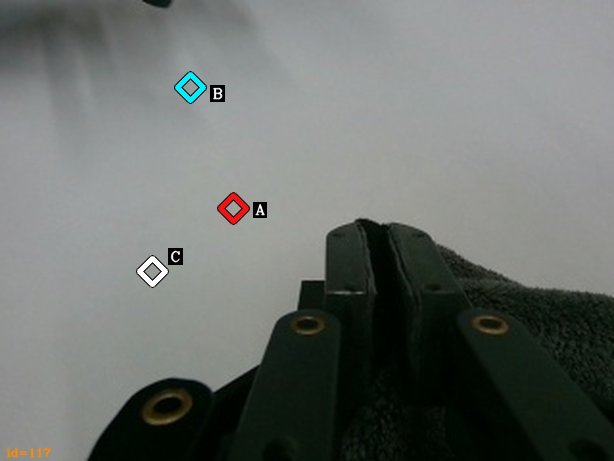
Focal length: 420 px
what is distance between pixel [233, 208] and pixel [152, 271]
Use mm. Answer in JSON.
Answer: {"result_mm": 43}
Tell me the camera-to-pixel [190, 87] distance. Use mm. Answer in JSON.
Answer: {"result_mm": 245}
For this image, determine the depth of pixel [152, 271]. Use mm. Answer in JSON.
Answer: {"result_mm": 177}
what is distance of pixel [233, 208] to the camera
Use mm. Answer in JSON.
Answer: {"result_mm": 192}
